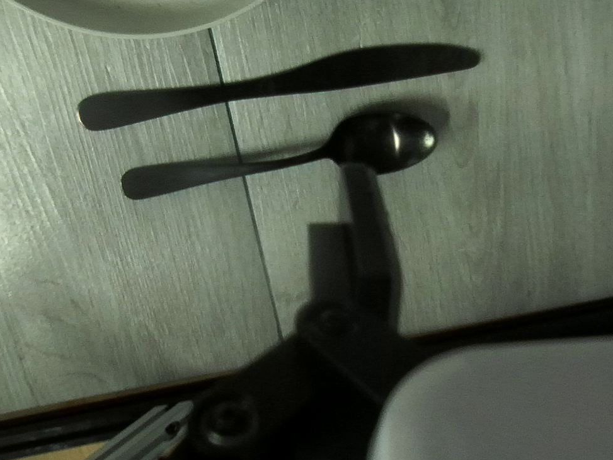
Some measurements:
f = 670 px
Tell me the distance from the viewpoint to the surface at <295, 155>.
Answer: 16.7 in
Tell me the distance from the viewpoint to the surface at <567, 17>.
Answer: 15.7 in
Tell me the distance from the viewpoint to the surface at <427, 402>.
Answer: 3.1 in
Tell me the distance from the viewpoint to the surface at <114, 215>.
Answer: 17.1 in
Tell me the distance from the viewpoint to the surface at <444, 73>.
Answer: 16.1 in
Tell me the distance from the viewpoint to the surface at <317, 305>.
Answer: 4.5 in
